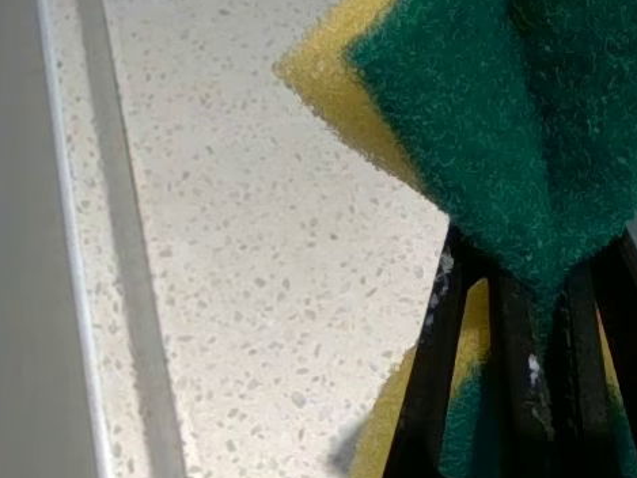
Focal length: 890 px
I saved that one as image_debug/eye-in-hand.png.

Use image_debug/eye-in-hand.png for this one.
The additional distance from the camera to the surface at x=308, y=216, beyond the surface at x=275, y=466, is 49 mm.
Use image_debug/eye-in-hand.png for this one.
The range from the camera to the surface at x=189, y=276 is 365 mm.
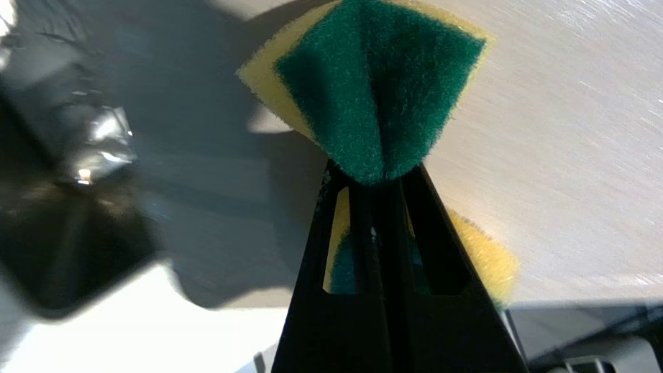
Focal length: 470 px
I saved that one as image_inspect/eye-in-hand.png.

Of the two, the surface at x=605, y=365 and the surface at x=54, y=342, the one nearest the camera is the surface at x=54, y=342.
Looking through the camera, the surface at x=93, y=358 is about 290 mm away.
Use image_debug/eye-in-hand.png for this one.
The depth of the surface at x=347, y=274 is 354 mm.
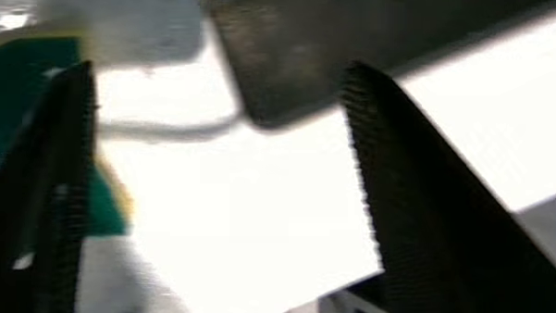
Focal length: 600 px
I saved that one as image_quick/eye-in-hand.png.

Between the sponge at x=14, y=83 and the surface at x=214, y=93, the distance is 89 mm.
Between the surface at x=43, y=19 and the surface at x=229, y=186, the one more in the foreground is the surface at x=43, y=19.
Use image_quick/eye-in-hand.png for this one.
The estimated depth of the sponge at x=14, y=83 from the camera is 226 mm.
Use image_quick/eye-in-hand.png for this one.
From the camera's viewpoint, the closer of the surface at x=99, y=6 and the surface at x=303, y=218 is the surface at x=99, y=6.
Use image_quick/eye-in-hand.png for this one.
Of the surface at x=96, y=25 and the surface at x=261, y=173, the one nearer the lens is the surface at x=96, y=25.
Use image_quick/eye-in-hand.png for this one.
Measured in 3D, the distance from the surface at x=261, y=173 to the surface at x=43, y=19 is 125 mm.
